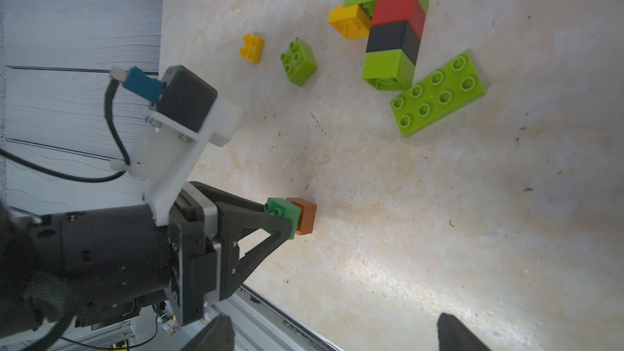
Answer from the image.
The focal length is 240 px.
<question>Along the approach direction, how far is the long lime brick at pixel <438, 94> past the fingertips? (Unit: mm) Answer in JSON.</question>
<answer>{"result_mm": 123}</answer>
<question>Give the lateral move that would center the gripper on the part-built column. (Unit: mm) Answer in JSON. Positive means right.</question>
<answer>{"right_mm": 43}</answer>
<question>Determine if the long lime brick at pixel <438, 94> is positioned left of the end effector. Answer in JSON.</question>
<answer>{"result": false}</answer>
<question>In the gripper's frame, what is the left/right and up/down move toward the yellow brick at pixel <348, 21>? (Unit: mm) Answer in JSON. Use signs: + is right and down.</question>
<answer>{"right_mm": 9, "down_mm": -114}</answer>
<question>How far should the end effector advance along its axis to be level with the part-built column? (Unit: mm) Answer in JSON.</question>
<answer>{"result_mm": 145}</answer>
